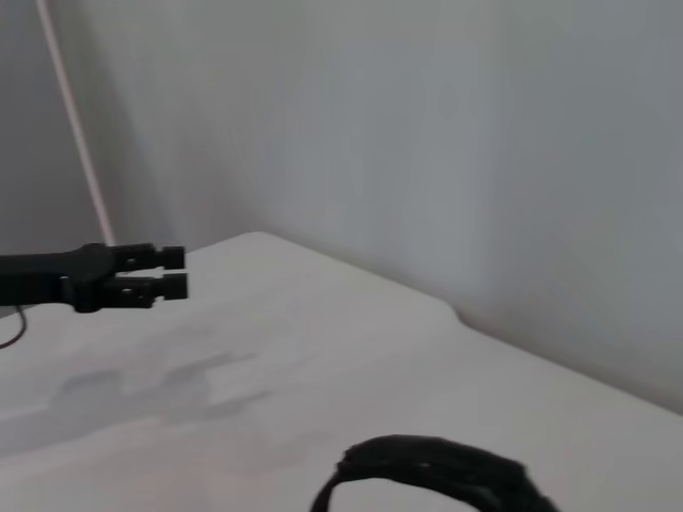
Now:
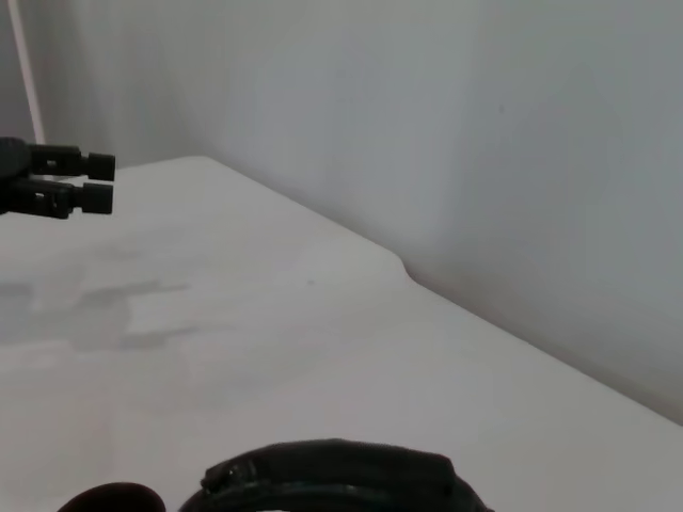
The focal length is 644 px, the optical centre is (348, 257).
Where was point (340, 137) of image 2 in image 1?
[380, 199]
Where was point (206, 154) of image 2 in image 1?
[260, 229]
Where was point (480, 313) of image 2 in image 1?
[533, 349]
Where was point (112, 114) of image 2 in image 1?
[171, 204]
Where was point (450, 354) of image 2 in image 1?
[506, 391]
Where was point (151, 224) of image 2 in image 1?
[217, 301]
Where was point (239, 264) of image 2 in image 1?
[300, 328]
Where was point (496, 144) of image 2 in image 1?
[523, 190]
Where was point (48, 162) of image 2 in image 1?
[128, 260]
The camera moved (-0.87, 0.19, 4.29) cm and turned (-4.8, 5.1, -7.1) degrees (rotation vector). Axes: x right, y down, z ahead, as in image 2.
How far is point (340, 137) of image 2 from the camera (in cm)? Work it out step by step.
Same point in image 1: (380, 199)
Lens distortion: small
Corrected for the turn = (380, 199) rotated by (4.8, -5.1, 7.1) degrees = (333, 145)
Shift in y = 145 - 137 = 8 px, too small to triangulate
Estimated depth ~ 66.1 cm
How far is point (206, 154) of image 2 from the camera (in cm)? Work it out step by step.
Same point in image 1: (260, 229)
Lens distortion: small
Corrected for the turn = (260, 229) rotated by (4.8, -5.1, 7.1) degrees = (208, 159)
Shift in y = 159 - 154 = 5 px, too small to triangulate
Estimated depth ~ 91.0 cm
